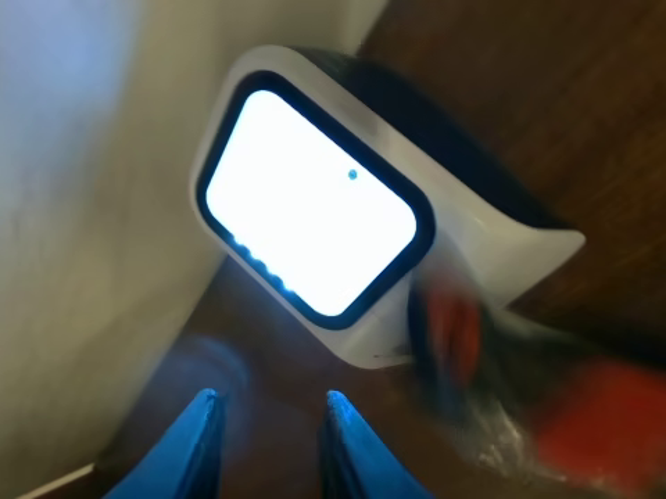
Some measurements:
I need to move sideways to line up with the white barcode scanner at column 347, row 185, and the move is 1 in right.
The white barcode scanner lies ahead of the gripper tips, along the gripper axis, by 3 in.
